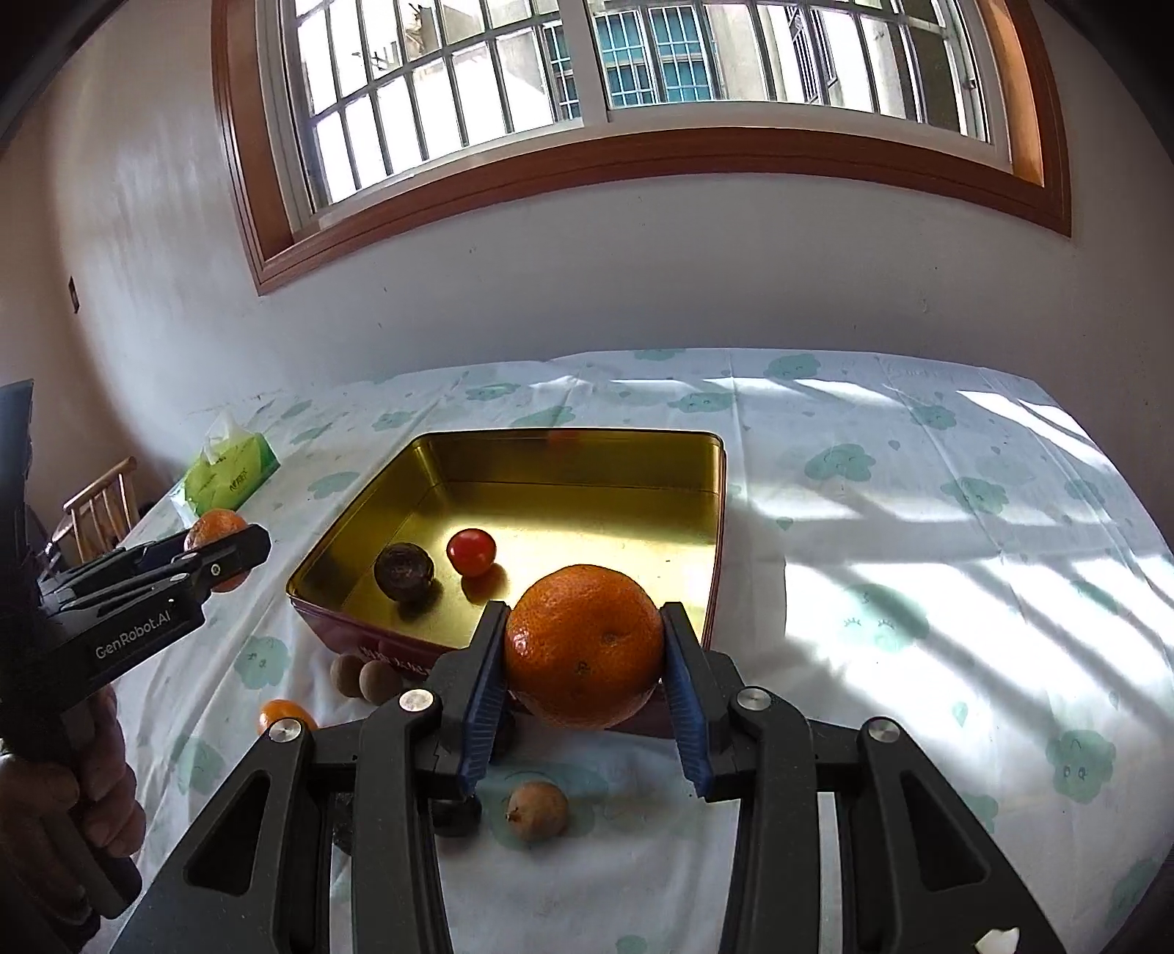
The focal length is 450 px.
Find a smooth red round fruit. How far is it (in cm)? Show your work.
Location: (470, 551)
Edges: (460, 530), (484, 572)
Apparent size = √((484 − 460)² + (572 − 530)²) = 48 px
True size ≈ 3.0 cm
Distance = focal length × true size / apparent size = 450 × 3.0 / 48 = 28.1 cm
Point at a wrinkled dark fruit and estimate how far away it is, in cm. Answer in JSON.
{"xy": [454, 820], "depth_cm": 14.5}
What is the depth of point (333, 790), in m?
0.061
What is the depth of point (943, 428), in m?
0.317
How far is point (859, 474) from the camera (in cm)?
29.2
